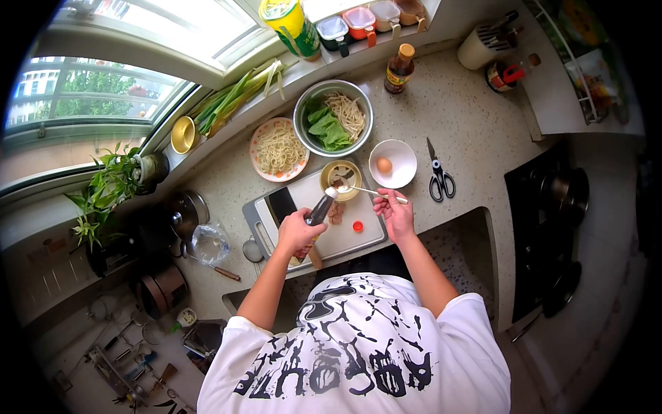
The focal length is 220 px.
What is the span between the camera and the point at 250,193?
0.726m

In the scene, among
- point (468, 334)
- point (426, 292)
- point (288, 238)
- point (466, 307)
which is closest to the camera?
point (468, 334)

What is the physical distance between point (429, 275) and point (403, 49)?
487 mm

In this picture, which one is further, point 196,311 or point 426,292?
point 196,311

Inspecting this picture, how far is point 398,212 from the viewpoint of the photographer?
0.488 meters

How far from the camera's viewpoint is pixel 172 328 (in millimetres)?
773

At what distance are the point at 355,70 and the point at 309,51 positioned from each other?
0.648 ft

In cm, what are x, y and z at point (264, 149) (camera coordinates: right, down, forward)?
(-20.4, -17.6, 62.6)

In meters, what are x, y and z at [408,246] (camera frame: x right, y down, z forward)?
(0.182, 0.093, 0.478)

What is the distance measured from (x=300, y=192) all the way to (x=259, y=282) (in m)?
0.330

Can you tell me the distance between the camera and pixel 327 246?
2.299ft

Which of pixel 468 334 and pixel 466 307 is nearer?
pixel 468 334

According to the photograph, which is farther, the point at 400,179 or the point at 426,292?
the point at 400,179

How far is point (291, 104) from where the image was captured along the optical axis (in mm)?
587

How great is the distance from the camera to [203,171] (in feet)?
2.371

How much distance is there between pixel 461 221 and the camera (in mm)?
1286

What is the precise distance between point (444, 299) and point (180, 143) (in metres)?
0.882

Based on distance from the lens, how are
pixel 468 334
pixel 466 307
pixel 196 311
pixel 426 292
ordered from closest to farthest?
pixel 468 334 → pixel 466 307 → pixel 426 292 → pixel 196 311

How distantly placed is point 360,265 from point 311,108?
1.671ft

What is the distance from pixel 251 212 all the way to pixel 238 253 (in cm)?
19.2

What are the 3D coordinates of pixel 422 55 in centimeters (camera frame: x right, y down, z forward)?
(29.8, -47.8, 51.0)

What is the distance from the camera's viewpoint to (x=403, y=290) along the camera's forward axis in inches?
19.93

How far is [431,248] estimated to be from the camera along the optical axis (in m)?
1.452
